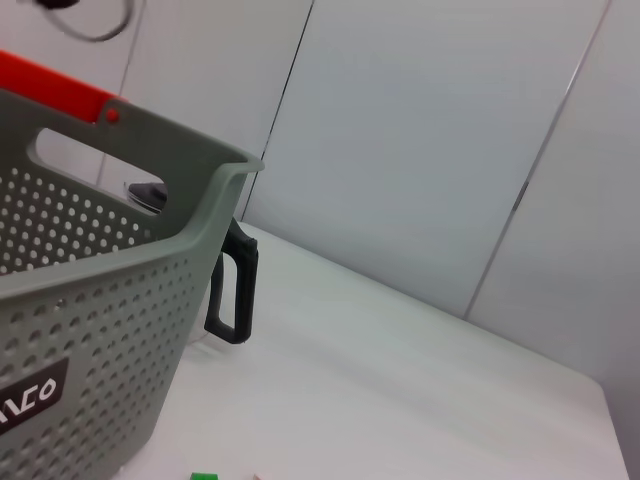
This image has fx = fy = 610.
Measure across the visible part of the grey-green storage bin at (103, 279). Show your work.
True size ≈ 22.1 cm
Edge pixels: (130, 104), (130, 457)
Size in pixels = 457 - 104 = 353 px
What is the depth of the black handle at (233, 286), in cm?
53.4
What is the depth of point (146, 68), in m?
0.635
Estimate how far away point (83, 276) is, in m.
0.215
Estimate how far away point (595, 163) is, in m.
0.832
